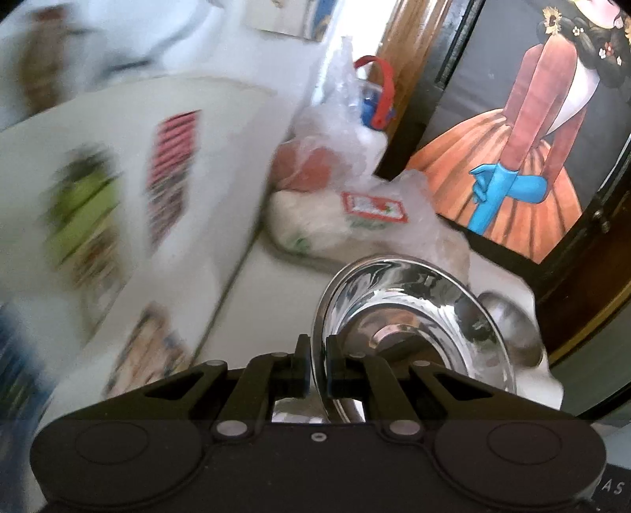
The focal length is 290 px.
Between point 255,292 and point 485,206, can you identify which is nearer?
point 255,292

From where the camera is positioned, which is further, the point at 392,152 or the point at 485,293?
the point at 392,152

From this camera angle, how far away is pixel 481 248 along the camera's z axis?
0.813 m

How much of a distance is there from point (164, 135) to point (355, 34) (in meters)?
0.397

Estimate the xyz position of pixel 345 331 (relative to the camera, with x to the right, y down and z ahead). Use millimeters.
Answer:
(16, 36, 175)

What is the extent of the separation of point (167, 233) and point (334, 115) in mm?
258

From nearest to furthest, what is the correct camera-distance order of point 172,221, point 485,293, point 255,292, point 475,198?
1. point 172,221
2. point 255,292
3. point 485,293
4. point 475,198

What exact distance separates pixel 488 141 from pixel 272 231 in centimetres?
60.1

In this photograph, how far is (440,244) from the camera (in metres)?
0.356

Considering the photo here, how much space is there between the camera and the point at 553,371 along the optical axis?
0.743 meters

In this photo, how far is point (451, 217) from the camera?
0.763 metres

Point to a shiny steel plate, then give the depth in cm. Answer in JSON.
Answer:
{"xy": [410, 316], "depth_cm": 19.5}

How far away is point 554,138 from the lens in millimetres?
522

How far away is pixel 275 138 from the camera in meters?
0.275

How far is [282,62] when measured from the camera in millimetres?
184

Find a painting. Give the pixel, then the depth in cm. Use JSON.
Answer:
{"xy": [513, 158], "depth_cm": 59.8}

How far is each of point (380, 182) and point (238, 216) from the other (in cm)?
20.3

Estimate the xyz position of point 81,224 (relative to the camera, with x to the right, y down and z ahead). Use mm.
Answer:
(-68, -13, 63)

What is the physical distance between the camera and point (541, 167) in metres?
0.590
